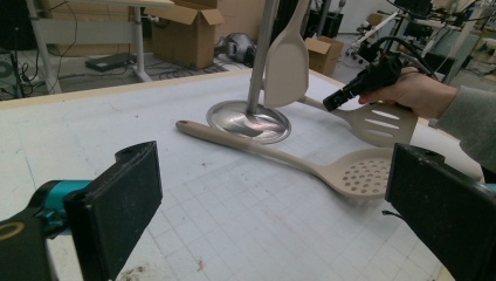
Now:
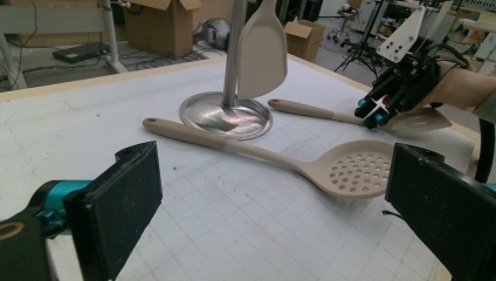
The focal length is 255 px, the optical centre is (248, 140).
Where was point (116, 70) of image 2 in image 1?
[141, 79]
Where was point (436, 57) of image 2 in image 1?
moved
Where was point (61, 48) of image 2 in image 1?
[93, 58]
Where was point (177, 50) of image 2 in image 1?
[198, 62]
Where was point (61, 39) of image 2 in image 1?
[93, 49]
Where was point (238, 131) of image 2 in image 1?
[259, 136]
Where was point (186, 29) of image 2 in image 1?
[208, 43]
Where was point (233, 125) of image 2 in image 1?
[255, 131]
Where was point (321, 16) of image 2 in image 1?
[339, 33]
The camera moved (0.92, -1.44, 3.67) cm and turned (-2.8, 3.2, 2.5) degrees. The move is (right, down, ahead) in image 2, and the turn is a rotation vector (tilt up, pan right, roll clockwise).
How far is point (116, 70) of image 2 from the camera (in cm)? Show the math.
In image 1: (141, 79)
Lens distortion: small
Corrected for the turn = (141, 79) rotated by (2.8, -3.2, -2.5) degrees = (119, 69)
Parallax in x = 119 − 116 = 3 px, too small to triangulate
Estimated depth ≈ 183.9 cm
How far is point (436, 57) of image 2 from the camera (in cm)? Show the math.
In image 1: it moved, so can't triangulate
Estimated depth ≈ 38.6 cm
